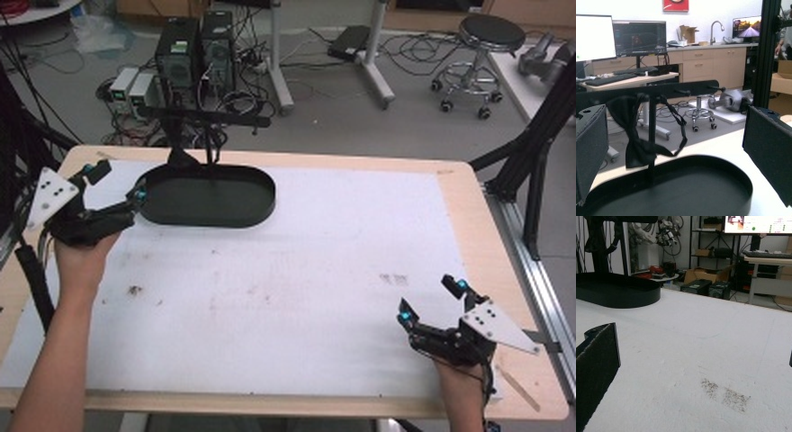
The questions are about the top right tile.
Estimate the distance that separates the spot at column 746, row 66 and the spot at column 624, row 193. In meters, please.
~3.743 meters
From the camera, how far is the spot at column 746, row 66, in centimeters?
The camera is 375.4 centimeters from the spot at column 746, row 66.
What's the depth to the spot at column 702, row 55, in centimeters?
Somewhere near 310.7 centimeters.
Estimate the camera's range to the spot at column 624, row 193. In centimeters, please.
It's roughly 33.9 centimeters from the lens.
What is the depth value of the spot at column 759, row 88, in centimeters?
About 149.2 centimeters.
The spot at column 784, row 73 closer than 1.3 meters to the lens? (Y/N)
N
